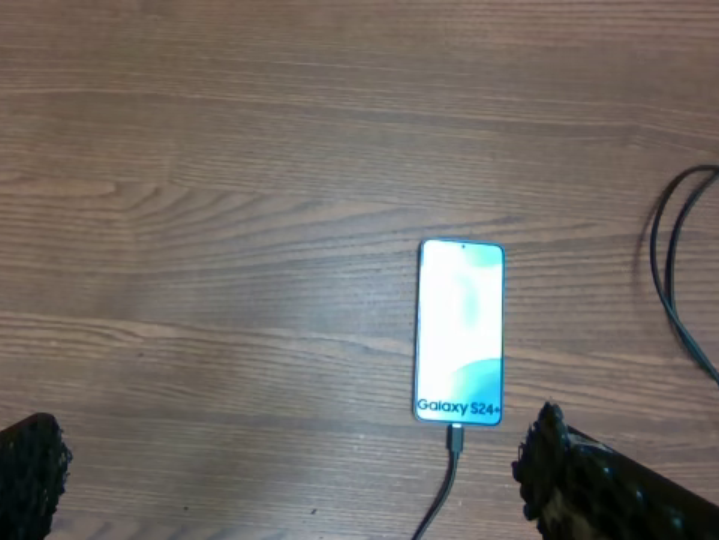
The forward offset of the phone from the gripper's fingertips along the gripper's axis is 27.5 centimeters.
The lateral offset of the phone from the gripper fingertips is 13.5 centimeters to the right.
